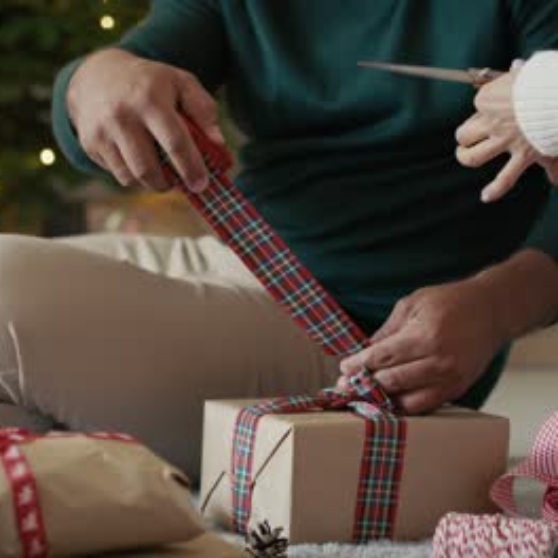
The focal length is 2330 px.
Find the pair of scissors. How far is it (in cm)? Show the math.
Location: (438, 72)
Edges: (360, 64), (501, 75)
Size in pixels = √((501 - 360)² + (75 - 64)²) = 141 px
Real size ≈ 10.5 cm
Distance = focal length × real size / size in pixels = 2330 × 10.5 / 141 = 173.5 cm
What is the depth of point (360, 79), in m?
2.128
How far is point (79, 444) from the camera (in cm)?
155.5
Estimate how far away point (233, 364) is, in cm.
207.1
